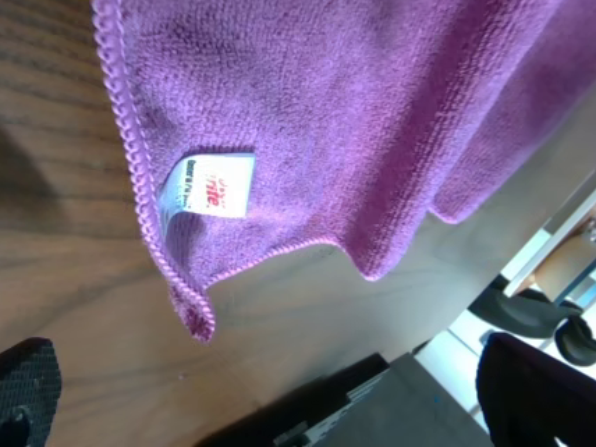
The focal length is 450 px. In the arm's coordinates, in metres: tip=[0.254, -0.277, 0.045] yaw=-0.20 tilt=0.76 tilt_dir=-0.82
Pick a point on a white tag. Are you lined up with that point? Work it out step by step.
White tag: at (205, 190)
Where the gripper would land if it went straight down: (169, 245)
Offset right in the image: about 0.019 m
Offset up in the image: about -0.002 m
Image right, in the arm's axes = (cos(yaw), sin(yaw)) = (cos(-0.20), sin(-0.20)) = (0.980, -0.199)
Image up, in the arm's axes = (-sin(yaw), cos(yaw)) = (0.199, 0.980)
Move = offset right * image right + offset up * image up = 0.019 * (0.980, -0.199) + (-0.002) * (0.199, 0.980) = (0.018, -0.006) m
New position = tip + move = (0.254, -0.277) + (0.018, -0.006) = (0.272, -0.283) m
Length of the move = sqrt(0.018^2 + (-0.006)^2) = 0.019 m
Lined up (within 0.02 m)? 0.019 < 0.02, so yes
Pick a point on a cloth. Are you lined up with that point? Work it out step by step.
Cloth: at (382, 64)
Where the gripper would land if it went straight down: (169, 245)
Offset right in the image: about 0.089 m
Offset up in the image: about 0.011 m
Image right, in the arm's axes = (cos(yaw), sin(yaw)) = (cos(-0.20), sin(-0.20)) = (0.980, -0.199)
Image up, in the arm's axes = (-sin(yaw), cos(yaw)) = (0.199, 0.980)
Move = offset right * image right + offset up * image up = 0.089 * (0.980, -0.199) + 0.011 * (0.199, 0.980) = (0.089, -0.007) m
New position = tip + move = (0.254, -0.277) + (0.089, -0.007) = (0.343, -0.284) m
Length of the move = sqrt(0.089^2 + (-0.007)^2) = 0.089 m
Lined up (within 0.02 m)? 0.089 >= 0.02, so no
